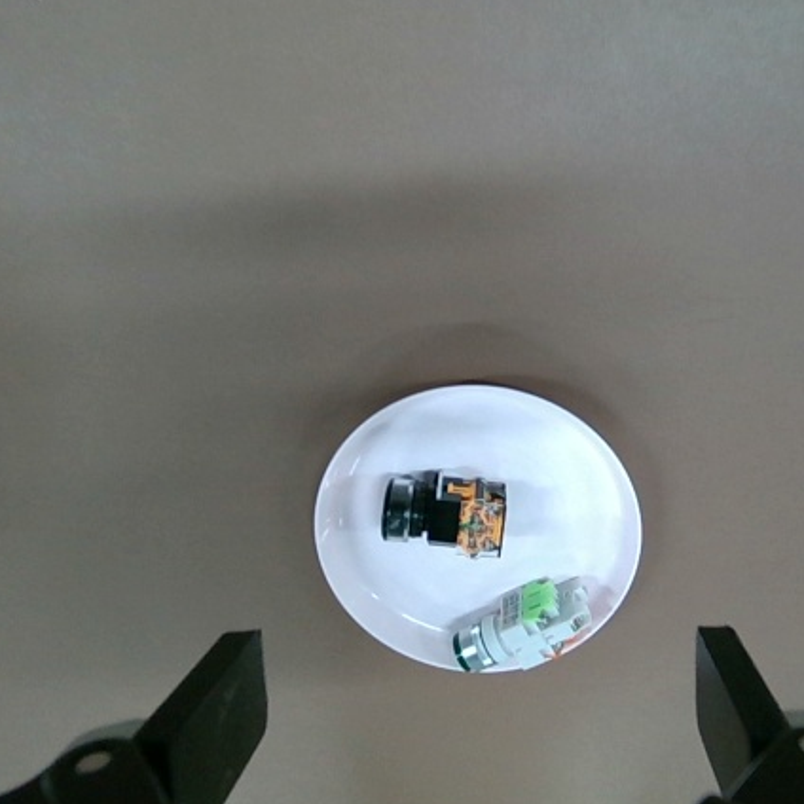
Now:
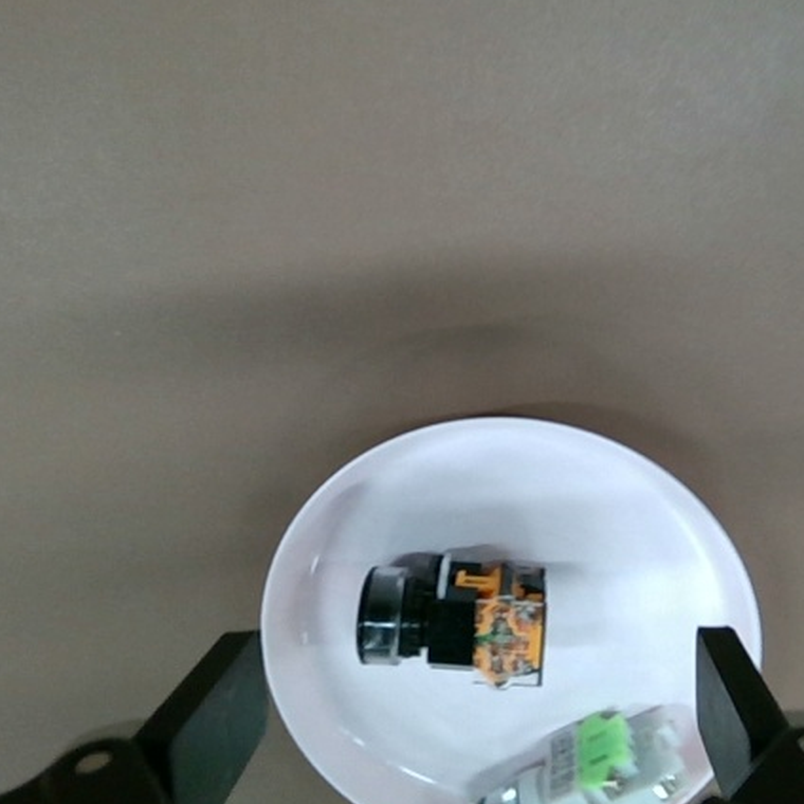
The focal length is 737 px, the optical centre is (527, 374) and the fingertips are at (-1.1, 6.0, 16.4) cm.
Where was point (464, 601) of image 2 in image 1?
[453, 502]
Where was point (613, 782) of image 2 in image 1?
[543, 619]
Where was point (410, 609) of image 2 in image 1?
[417, 506]
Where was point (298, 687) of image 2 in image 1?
[338, 556]
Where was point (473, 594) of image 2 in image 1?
[458, 498]
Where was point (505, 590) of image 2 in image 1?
[479, 496]
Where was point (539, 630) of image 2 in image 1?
[500, 522]
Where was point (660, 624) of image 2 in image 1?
[581, 524]
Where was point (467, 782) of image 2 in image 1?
[446, 624]
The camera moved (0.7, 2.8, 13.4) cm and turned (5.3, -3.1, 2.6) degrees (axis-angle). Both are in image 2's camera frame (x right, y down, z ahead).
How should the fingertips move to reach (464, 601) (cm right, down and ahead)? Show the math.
Same point in image 1: (453, 502)
Lens distortion: small
Without the rotation = (453, 502) rotated by (-5.3, 3.1, -2.6) degrees = (500, 575)
Disparity in x = 500 - 464 = 36 px
Pixels from centre = 500 - 527 = -27 px
Depth = (focal length * move right - pixels from centre * move ahead) / disparity = (737 * 0.7 - (-27) * 13.4) / 36 = (515.9 - (-361.8)) / 36 = 877.7 / 36 = 24.4 cm
Right of the camera = (x - centre x) * depth / focal length = (464 - 527) * 24.4 / 737 = -2.1 cm
Down from the camera = (y - centre y) * depth / focal length = (601 - 374) * 24.4 / 737 = 7.5 cm
Offset = (right, down, depth) - fingertips = (-2.1, 7.5, 24.4) - (-1.1, 6.0, 16.4) = (-1.0, 1.5, 8.0) cm
Between the fingers? no
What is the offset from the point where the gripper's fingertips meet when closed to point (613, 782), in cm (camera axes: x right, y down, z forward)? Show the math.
Same point in image 1: (543, 619)
Lens distortion: small
Without the rotation = (543, 619) rotated by (-5.3, 3.1, -2.6) degrees = (597, 696)
Disparity in y = 696 - 782 = -86 px
Pixels from centre = 696 - 374 = 322 px
Depth = (focal length * move down - pixels from centre * move ahead) / disparity = (737 * 2.8 - 322 * 13.4) / (-86) = (2063.6 - 4314.8) / (-86) = -2251.2 / (-86) = 26.2 cm
Right of the camera ~ 3.1 cm
Down from the camera ~ 14.7 cm
Offset = (right, down, depth) - fingertips = (3.1, 14.7, 26.2) - (-1.1, 6.0, 16.4) = (4.2, 8.7, 9.8) cm
Between the fingers? no
